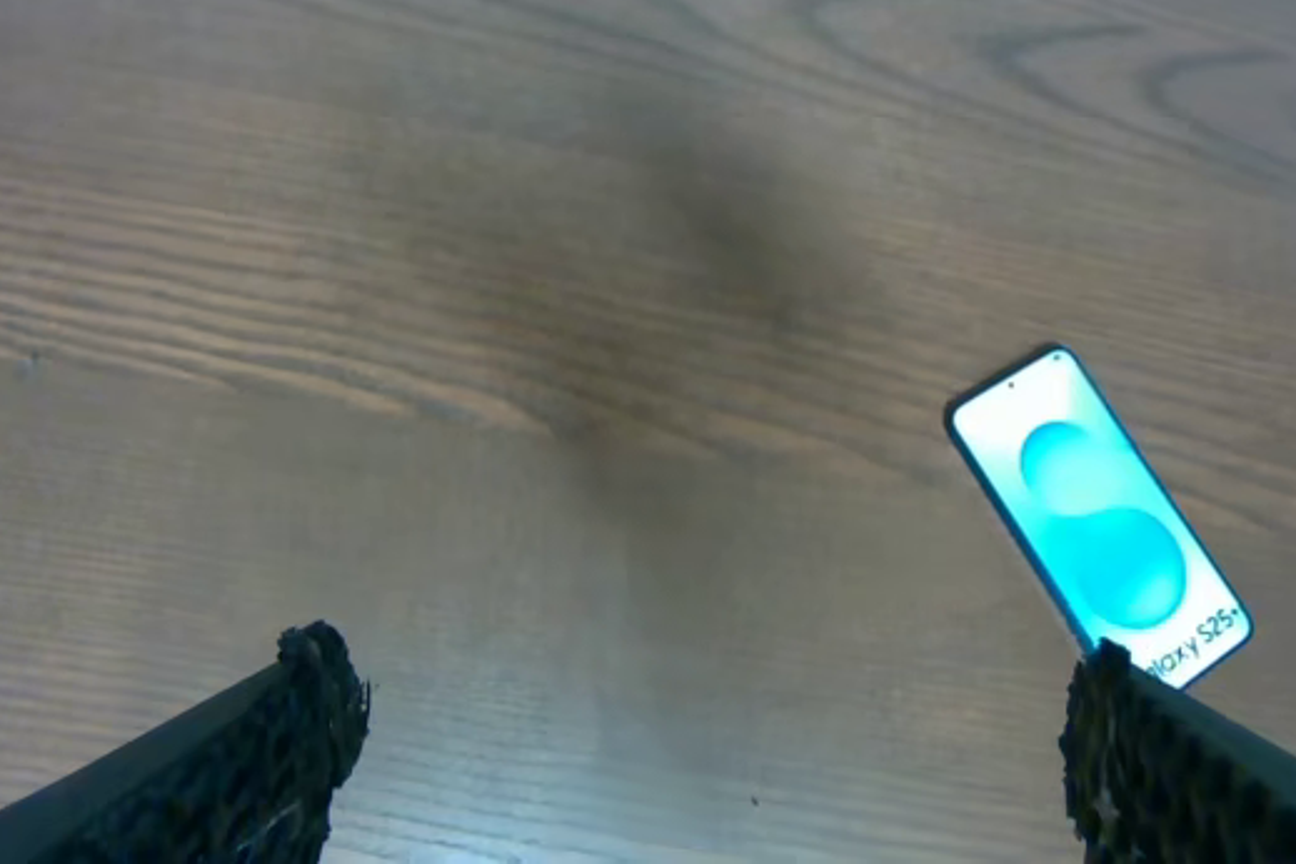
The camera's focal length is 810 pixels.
Operator: Can you estimate how long the phone at pixel (1142, 593) is (m)?
Robot: 0.159
Operator: What's the depth to the phone at pixel (1142, 593) (m)?
Robot: 0.364
